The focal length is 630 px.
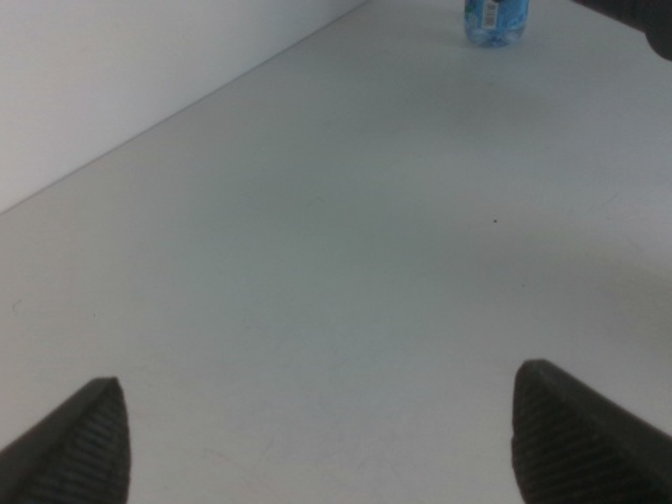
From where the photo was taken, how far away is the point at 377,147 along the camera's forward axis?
612 mm

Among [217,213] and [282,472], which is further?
[217,213]

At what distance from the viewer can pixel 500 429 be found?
0.42 meters

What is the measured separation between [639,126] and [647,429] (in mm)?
562

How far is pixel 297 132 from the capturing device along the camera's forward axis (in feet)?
2.11

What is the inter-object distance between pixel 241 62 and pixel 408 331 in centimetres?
39.4

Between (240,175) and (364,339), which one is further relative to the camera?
(240,175)

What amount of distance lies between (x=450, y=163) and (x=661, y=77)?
0.750 feet

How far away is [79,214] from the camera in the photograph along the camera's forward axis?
0.60 meters

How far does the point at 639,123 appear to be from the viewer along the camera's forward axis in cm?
58.9

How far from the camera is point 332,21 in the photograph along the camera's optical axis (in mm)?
768

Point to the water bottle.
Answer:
(496, 21)

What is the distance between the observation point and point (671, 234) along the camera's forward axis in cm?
50.5

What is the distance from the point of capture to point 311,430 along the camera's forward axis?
431mm

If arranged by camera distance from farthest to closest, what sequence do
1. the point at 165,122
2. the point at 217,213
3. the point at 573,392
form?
1. the point at 165,122
2. the point at 217,213
3. the point at 573,392

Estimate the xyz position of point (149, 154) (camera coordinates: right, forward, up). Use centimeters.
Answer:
(-19.3, 64.8, 10.1)

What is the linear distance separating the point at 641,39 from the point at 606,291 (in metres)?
0.33

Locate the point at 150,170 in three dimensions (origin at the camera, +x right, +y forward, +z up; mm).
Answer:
(-187, 632, 83)
